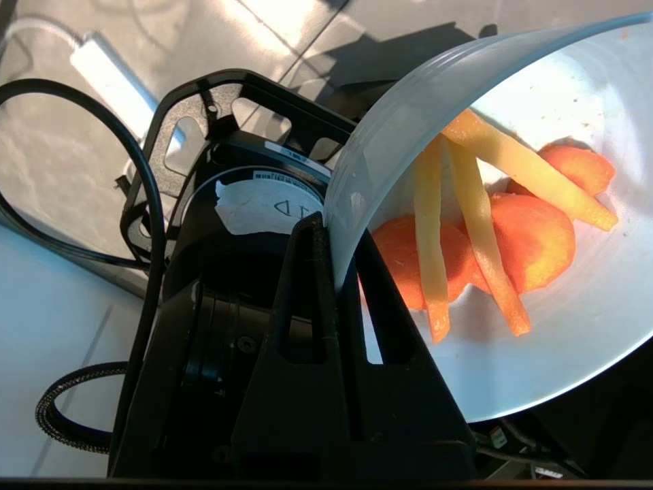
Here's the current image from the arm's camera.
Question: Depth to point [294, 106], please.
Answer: The camera is separated from point [294, 106] by 24.9 cm.

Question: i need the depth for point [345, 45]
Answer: From where the picture was taken, point [345, 45] is about 68.6 cm away.

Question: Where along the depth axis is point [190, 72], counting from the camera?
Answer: Seen from the camera, point [190, 72] lies at a depth of 71.3 cm.

